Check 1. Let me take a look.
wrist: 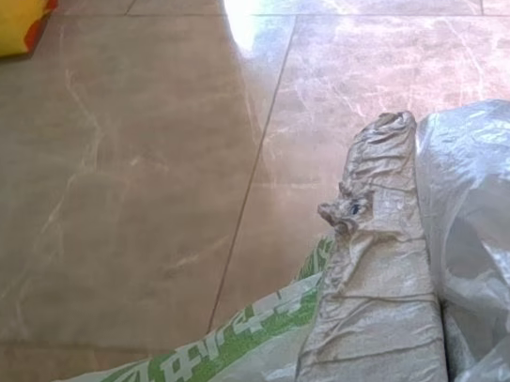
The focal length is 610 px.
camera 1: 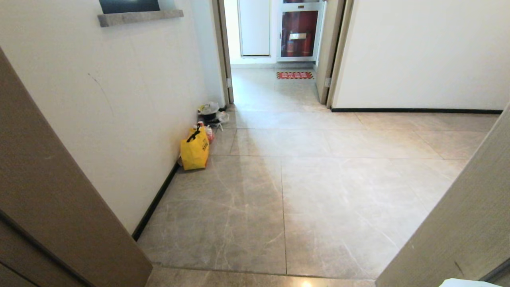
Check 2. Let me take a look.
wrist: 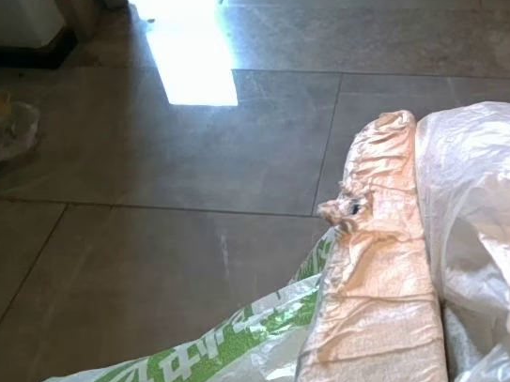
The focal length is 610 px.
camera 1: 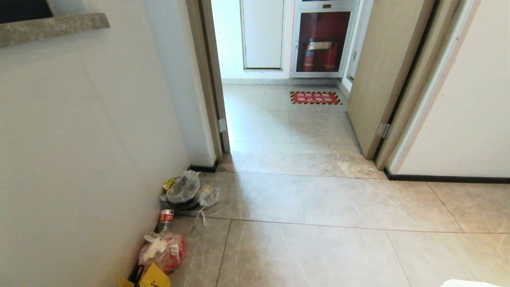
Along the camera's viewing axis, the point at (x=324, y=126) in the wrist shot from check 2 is 109.4 centimetres out.
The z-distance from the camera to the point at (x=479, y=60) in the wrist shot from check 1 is 115.5 centimetres.
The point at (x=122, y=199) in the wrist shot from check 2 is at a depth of 105.5 centimetres.
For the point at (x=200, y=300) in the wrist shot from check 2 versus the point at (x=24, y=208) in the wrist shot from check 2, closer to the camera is the point at (x=200, y=300) in the wrist shot from check 2.
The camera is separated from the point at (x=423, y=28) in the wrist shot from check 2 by 125.7 centimetres.
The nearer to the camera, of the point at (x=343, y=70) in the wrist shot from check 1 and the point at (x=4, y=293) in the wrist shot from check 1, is the point at (x=4, y=293) in the wrist shot from check 1.
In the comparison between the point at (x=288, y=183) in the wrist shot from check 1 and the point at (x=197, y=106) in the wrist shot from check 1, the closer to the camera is the point at (x=288, y=183) in the wrist shot from check 1.
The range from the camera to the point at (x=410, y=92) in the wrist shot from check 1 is 112.1 centimetres.
